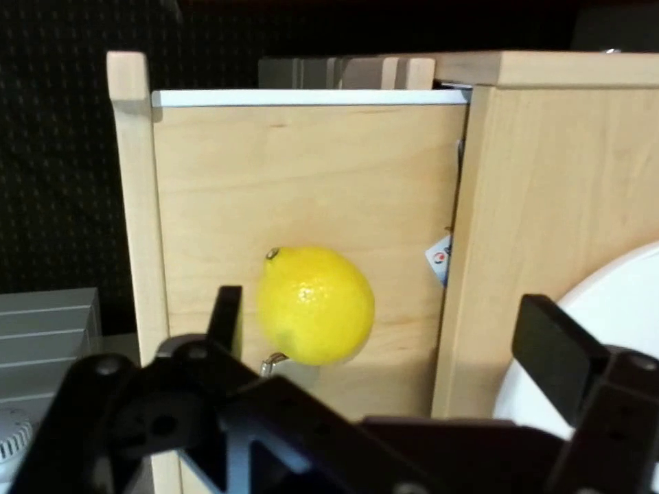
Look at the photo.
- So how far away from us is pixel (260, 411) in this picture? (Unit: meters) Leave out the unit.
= 0.088
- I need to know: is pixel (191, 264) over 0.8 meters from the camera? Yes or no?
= No
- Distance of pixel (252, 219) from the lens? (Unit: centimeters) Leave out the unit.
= 31.7
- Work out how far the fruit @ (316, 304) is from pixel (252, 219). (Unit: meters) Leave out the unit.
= 0.070
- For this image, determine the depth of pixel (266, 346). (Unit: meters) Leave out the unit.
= 0.350
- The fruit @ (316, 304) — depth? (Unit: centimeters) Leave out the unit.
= 29.1
